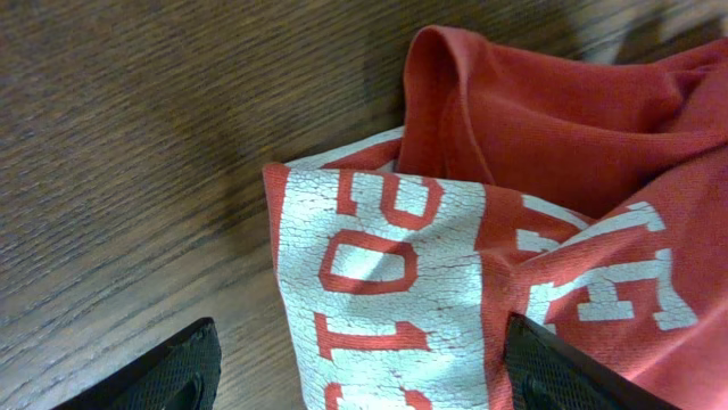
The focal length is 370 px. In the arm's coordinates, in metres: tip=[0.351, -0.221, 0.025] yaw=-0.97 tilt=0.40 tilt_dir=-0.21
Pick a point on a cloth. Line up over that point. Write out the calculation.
Cloth: at (544, 215)
Going straight down, the gripper lands at: (358, 331)
Gap right in the picture ≈ 0.057 m
Gap up in the picture ≈ 0.028 m
Picture right, in the arm's axes = (cos(yaw), sin(yaw)) = (cos(-0.97), sin(-0.97)) = (0.565, -0.825)
Picture up, in the arm's axes = (-sin(yaw), cos(yaw)) = (0.825, 0.565)
Move = gap right × picture right + gap up × picture up = 0.057 × (0.565, -0.825) + 0.028 × (0.825, 0.565) = (0.055, -0.031) m
New position = tip + move = (0.351, -0.221) + (0.055, -0.031) = (0.406, -0.252) m
Distance to move = √(0.055² + (-0.031)²) = 0.063 m
Lined up before moving (within 0.02 m)? 0.063 ≥ 0.02, so no
